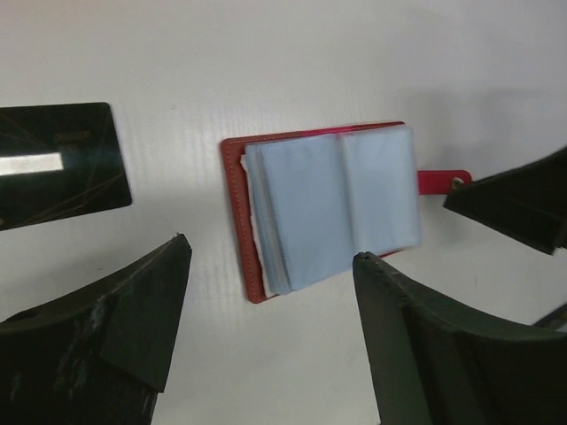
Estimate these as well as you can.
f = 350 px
> If someone crossed the black card near (62, 167) over to the gripper's opposite side, would it move right or left as seen by the camera?
Right
> Someone directly behind the camera, looking where it looks, wants to face the black card near (62, 167). Should they turn right or left?
Left
> Would the red cover near (434, 181) sit on the left once the photo is rotated through 180 degrees?
Yes
